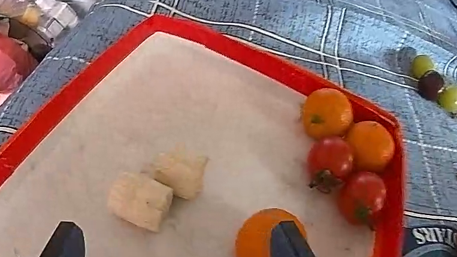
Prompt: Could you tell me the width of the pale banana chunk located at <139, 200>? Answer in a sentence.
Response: The span of the pale banana chunk located at <139, 200> from edge to edge is 3.1 centimetres.

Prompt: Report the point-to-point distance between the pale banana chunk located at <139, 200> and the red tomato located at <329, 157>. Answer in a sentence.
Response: Measured point to point, the pale banana chunk located at <139, 200> and the red tomato located at <329, 157> are 11.2 centimetres apart.

